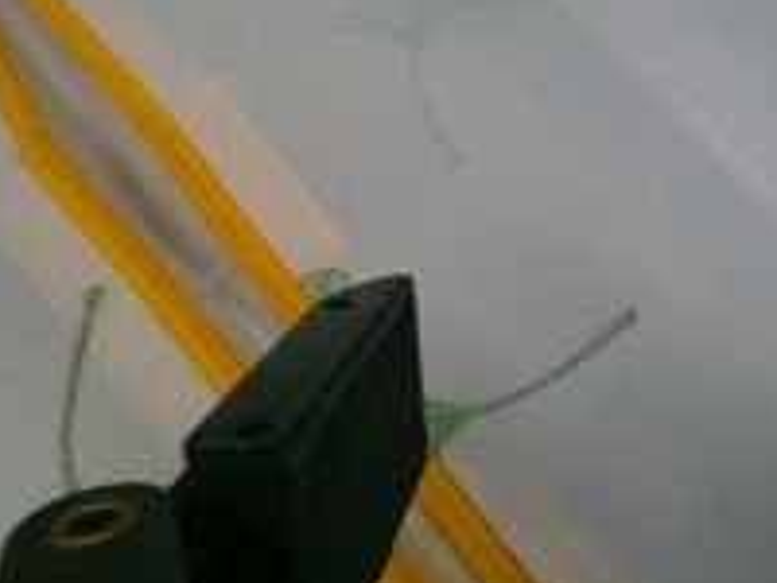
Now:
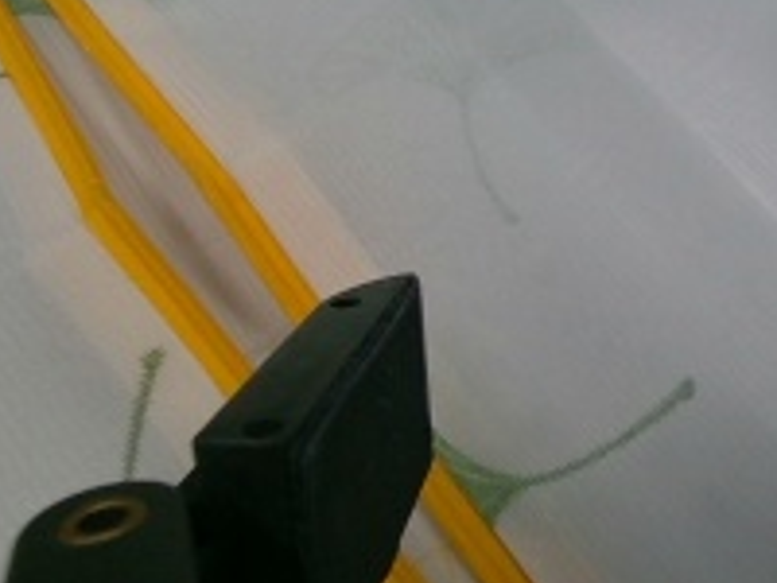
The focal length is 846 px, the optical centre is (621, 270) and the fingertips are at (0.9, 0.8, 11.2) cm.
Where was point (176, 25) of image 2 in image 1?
out of view
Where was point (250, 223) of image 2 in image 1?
[192, 164]
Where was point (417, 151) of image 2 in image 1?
[363, 97]
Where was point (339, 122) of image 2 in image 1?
[285, 70]
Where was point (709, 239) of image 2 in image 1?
[658, 177]
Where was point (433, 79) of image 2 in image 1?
[381, 29]
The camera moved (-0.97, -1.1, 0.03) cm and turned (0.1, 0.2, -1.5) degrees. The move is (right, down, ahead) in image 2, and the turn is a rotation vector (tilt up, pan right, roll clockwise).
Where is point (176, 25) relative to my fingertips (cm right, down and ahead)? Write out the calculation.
In image 1: out of view, so can't triangulate
Depth ≈ 16.0 cm
Right of the camera = (x − centre x) × depth / focal length = (176 − 621) × 16.0 / 846 = -8.4 cm
Down from the camera = (y − centre y) × depth / focal length = (25 − 270) × 16.0 / 846 = -4.6 cm
From the fingertips = (right, down, depth) − fingertips = (-8.4, -4.6, 16.0) − (0.9, 0.8, 11.2) = (-9.3, -5.4, 4.8) cm
Between the fingers? no
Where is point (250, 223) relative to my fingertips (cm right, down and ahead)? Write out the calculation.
In image 1: (192, 164)
Lens distortion: small
Without the rotation = (192, 164) rotated by (-0.1, -0.2, 1.5) degrees = (191, 154)
Parallax in y = 154 − 223 = -69 px
Pixels from centre = 154 − 270 = -116 px
Depth = (focal length × move down − pixels from centre × move ahead) / parallax = (846 × (-1.1) − (-116) × 0.03) / (-69) = (-930.6 − (-3.48)) / (-69) = -927.12 / (-69) = 13.4 cm
Right of the camera = (x − centre x) × depth / focal length = (250 − 621) × 13.4 / 846 = -5.9 cm
Down from the camera = (y − centre y) × depth / focal length = (223 − 270) × 13.4 / 846 = -0.7 cm
From the fingertips = (right, down, depth) − fingertips = (-5.9, -0.7, 13.4) − (0.9, 0.8, 11.2) = (-6.8, -1.5, 2.2) cm
Between the fingers? no
